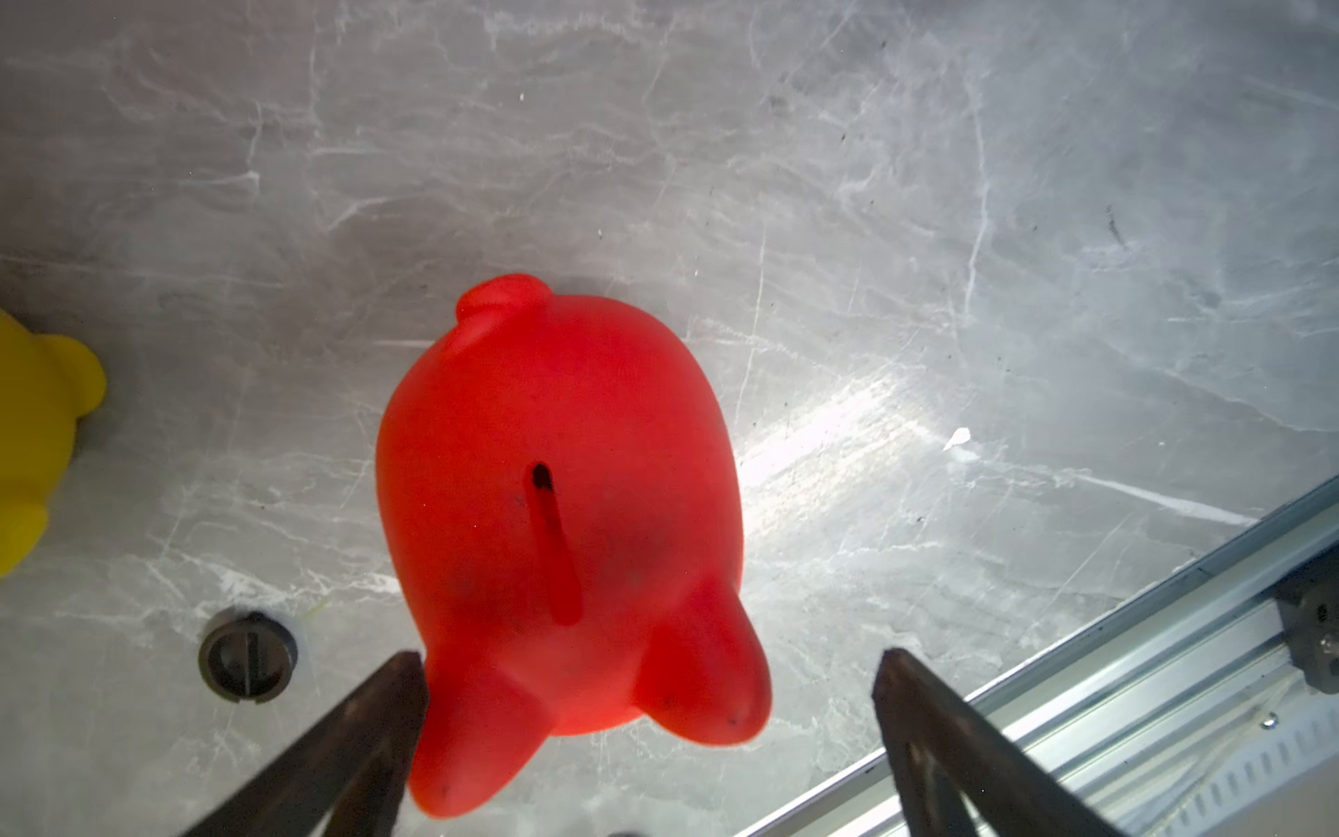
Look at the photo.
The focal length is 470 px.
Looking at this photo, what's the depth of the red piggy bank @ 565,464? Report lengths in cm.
10.2 centimetres.
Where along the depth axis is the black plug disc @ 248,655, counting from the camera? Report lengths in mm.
193 millimetres.
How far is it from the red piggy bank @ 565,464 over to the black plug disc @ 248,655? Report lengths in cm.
19.3 centimetres.
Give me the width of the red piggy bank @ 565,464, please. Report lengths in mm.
85 millimetres.
